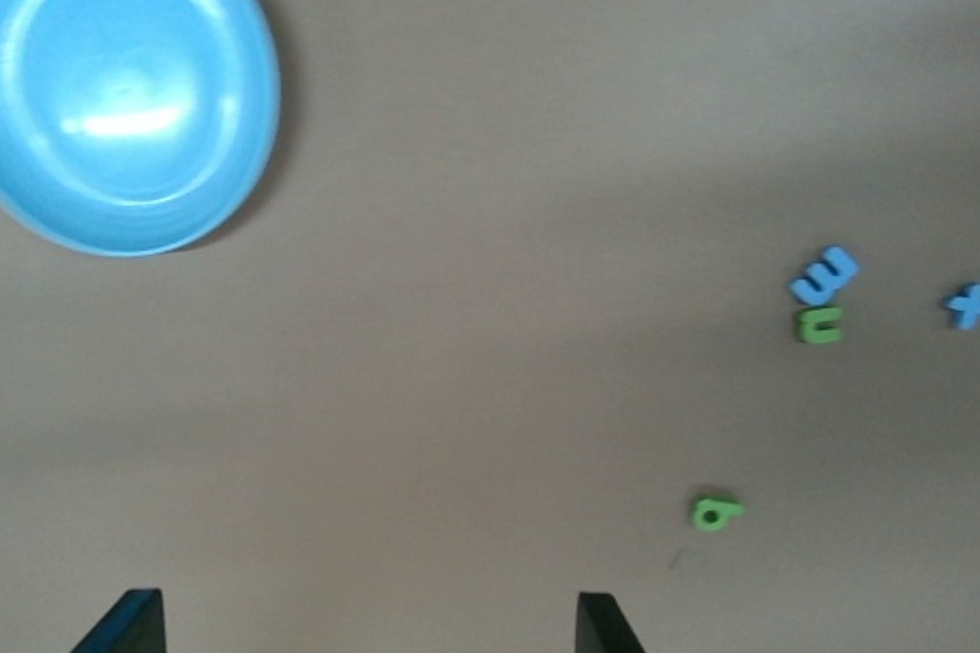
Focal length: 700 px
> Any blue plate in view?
yes
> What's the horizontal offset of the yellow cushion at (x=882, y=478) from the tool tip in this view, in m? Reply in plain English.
I'd need a view that shows the yellow cushion, and this one doesn't.
